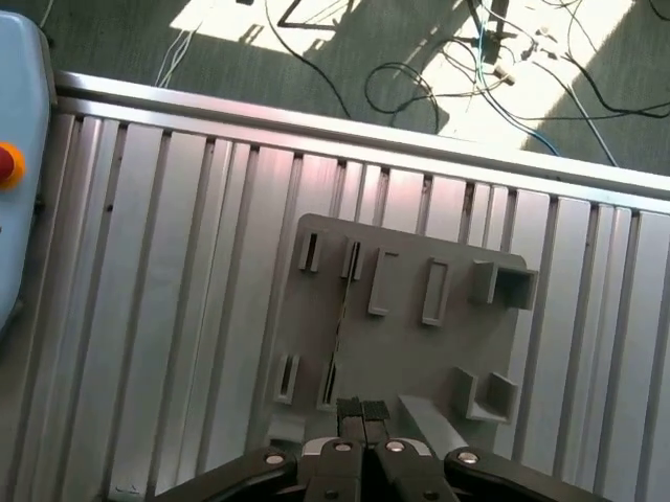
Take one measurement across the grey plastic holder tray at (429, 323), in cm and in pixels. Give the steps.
Physical size ≈ 20.4 cm
Opposite edges: (279, 326), (505, 372)
Apparent size = √((505 − 279)² + (372 − 326)²) = 231 px
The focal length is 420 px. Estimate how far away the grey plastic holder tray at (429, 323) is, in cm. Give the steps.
Distance from the camera = focal length × physical size / apparent size = 420 × 20.4 / 231 = 37.1 cm
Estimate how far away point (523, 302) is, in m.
0.34
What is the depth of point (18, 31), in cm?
32.5
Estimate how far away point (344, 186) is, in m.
0.38
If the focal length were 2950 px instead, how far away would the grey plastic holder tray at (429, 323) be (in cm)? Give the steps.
Distance from the camera = focal length × physical size / apparent size = 2950 × 20.4 / 231 = 260.5 cm
